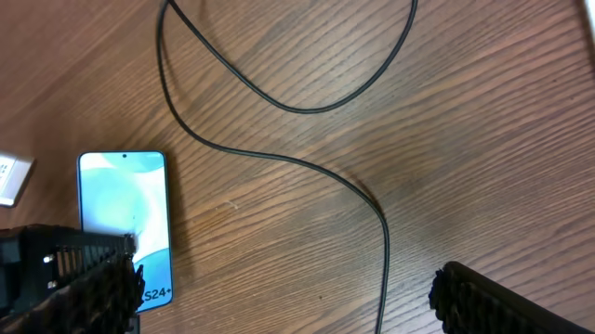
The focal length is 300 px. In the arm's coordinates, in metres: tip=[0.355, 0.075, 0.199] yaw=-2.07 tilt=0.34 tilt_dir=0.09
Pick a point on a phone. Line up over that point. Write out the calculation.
Phone: at (123, 176)
Spot straight below the gripper: (335, 175)
Error right in the picture ~ -0.213 m
Error up in the picture ~ -0.008 m
Picture right, in the arm's axes = (cos(yaw), sin(yaw)) = (cos(-2.07), sin(-2.07)) = (-0.479, -0.878)
Picture up, in the arm's axes = (-sin(yaw), cos(yaw)) = (0.878, -0.479)
Move = error right * picture right + error up * picture up = -0.213 * (-0.479, -0.878) + (-0.008) * (0.878, -0.479) = (0.095, 0.191) m
New position = tip + move = (0.355, 0.075) + (0.095, 0.191) = (0.450, 0.266) m
Distance to move = sqrt(0.095**2 + 0.191**2) = 0.213 m
Lined up already (within 0.02 m)? 0.213 >= 0.02, so no
